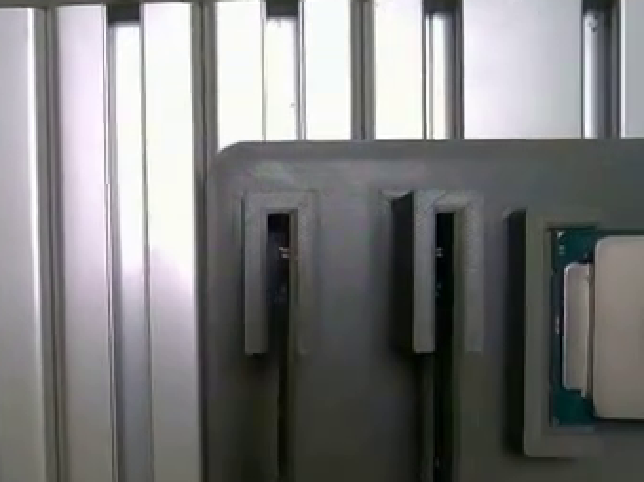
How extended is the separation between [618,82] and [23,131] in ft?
0.496

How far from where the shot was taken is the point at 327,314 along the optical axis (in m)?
0.182

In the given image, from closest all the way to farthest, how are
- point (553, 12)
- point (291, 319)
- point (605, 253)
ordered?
point (291, 319) < point (605, 253) < point (553, 12)

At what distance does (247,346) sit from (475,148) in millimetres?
76

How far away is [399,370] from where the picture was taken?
0.183 metres

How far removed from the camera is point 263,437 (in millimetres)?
182

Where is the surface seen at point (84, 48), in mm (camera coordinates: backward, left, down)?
(-190, 61, -49)

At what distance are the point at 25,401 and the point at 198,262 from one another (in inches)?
2.26

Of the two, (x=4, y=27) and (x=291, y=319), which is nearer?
(x=291, y=319)

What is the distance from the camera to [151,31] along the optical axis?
192mm

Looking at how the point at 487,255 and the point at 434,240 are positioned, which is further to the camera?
the point at 487,255

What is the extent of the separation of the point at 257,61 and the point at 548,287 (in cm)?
8.9

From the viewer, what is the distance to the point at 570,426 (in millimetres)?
177

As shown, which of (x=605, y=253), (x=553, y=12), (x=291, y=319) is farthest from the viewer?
(x=553, y=12)

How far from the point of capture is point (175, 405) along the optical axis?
18.5cm

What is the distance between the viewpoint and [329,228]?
0.184 m

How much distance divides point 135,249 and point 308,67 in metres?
0.064

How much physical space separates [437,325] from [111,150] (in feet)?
0.304

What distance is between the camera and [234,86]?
193 millimetres

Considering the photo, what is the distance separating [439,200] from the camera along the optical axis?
0.165 meters

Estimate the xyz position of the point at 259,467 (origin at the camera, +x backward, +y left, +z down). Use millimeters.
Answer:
(-181, 15, 56)

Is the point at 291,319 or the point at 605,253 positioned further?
the point at 605,253

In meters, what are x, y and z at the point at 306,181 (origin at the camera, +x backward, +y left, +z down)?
(-0.184, 0.004, -0.014)
